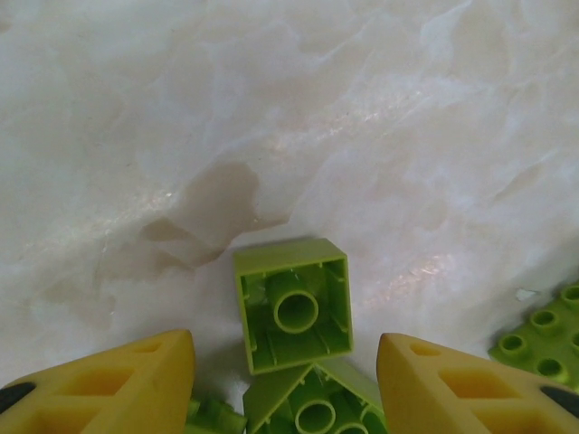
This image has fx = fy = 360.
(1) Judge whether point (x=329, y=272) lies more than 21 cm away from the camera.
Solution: No
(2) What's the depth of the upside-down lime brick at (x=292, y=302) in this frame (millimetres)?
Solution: Roughly 111 mm from the viewpoint.
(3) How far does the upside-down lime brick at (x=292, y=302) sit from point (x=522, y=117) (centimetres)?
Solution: Roughly 10.6 cm.
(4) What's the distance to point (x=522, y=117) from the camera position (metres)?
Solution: It's about 0.128 m away.
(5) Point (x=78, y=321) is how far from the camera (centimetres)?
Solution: Roughly 11.3 cm from the viewpoint.
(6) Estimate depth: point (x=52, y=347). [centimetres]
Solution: Estimated at 11.3 cm.
